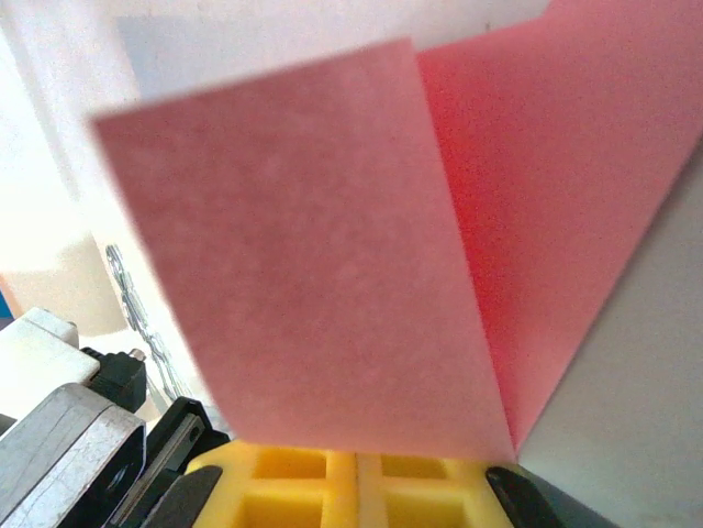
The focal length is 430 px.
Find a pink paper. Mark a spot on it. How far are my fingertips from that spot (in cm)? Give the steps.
Where the fingertips would meet: pixel (355, 418), depth ≈ 9.4 cm
Pink paper: pixel (287, 193), depth ≈ 5.5 cm
Ahead = object depth - fingertip depth = 5.5 - 9.4 = -3.9 cm
Right of the fingertips ≈ -0.9 cm
Down from the fingertips ≈ -4.3 cm
Total distance = √(ahead² + right² + down²) = √((-3.9)² + (-0.9)² + (-4.3)²) = 5.9 cm
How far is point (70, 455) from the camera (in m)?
0.100
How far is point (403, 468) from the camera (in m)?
0.071
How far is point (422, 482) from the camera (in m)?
0.060
